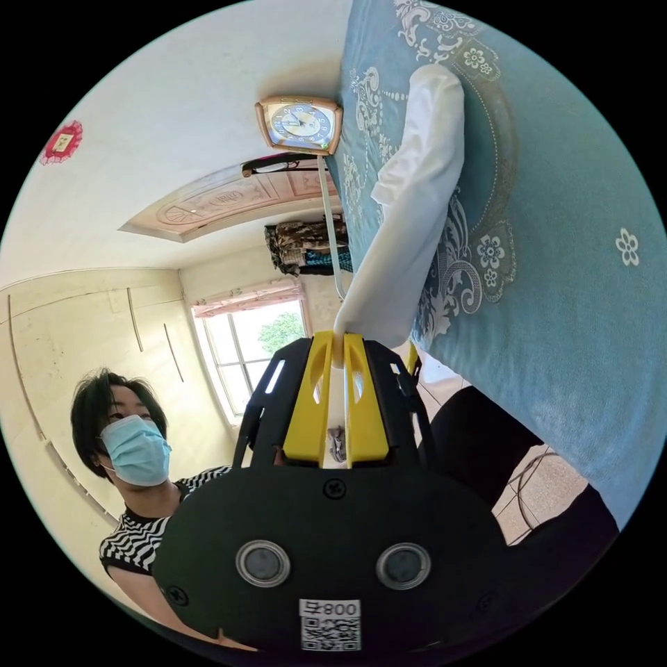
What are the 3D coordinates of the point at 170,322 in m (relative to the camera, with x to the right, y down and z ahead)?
(-2.989, -0.331, 2.763)

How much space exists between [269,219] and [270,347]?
7.920 feet

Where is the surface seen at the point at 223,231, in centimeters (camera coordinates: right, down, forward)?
(-145.5, -140.6, 204.8)

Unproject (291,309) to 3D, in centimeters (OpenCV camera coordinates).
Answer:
(-81.2, -56.9, 350.6)

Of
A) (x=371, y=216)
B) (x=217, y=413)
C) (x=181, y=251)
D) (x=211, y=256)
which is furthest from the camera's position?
(x=217, y=413)

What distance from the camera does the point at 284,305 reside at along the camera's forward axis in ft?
11.375

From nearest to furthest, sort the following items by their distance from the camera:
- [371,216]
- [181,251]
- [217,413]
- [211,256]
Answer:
[371,216]
[181,251]
[211,256]
[217,413]

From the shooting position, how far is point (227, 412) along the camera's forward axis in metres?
4.084

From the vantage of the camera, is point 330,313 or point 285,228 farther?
point 330,313

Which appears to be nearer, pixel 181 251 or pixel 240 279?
pixel 181 251

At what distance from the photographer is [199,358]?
354.7 centimetres

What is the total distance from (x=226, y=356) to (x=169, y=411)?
170.1 centimetres

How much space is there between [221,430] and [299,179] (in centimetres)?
489.9

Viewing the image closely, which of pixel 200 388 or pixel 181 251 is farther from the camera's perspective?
pixel 200 388

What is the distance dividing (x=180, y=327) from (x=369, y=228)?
395.1 centimetres

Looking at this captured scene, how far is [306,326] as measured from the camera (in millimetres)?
3566

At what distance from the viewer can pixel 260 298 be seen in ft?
10.679

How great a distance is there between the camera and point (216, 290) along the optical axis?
3.159 meters

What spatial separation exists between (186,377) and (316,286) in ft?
9.959

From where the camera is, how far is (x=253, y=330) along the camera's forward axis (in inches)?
142.99

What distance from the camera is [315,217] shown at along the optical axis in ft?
7.295

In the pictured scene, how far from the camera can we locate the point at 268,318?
3.549 m

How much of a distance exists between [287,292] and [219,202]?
193.4cm
